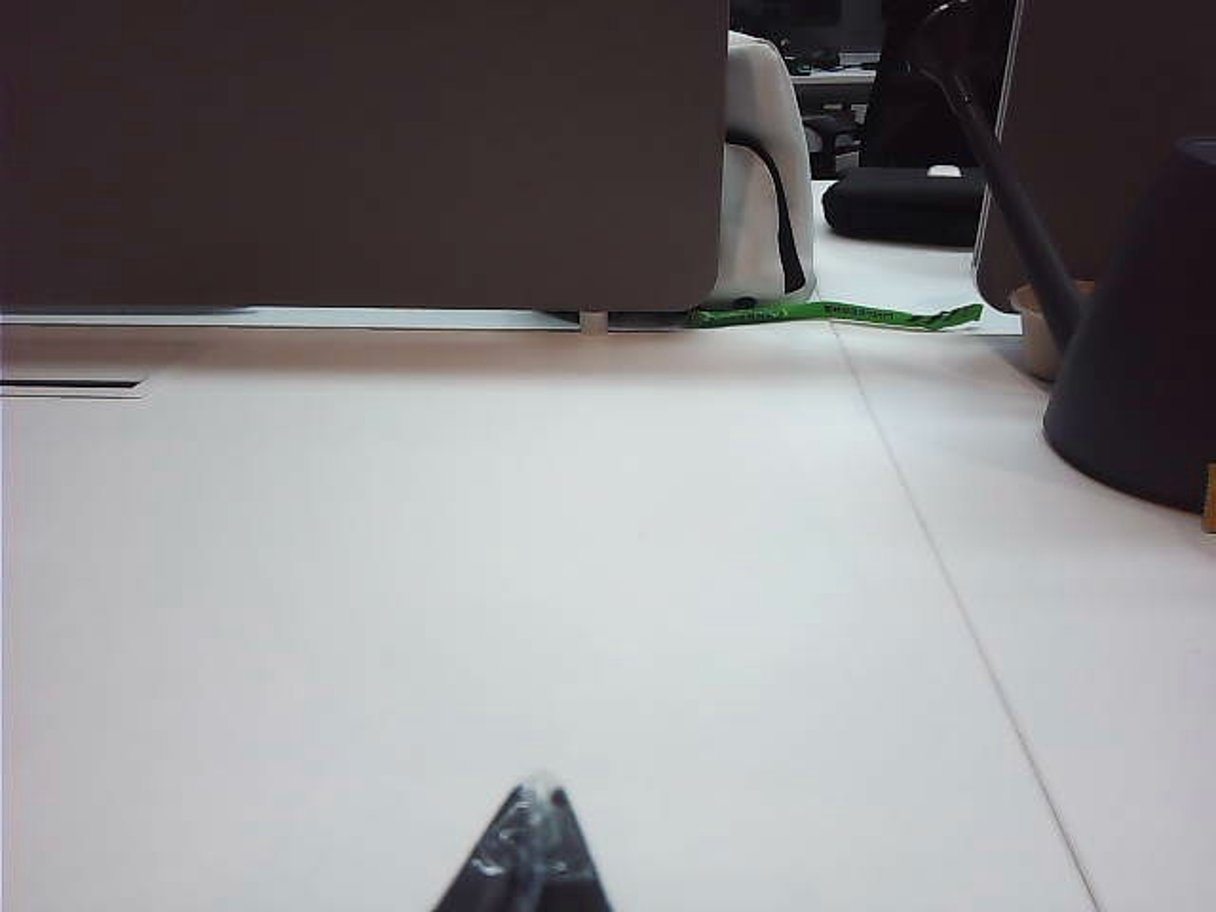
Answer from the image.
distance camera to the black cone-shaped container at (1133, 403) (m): 0.469
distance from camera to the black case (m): 1.007
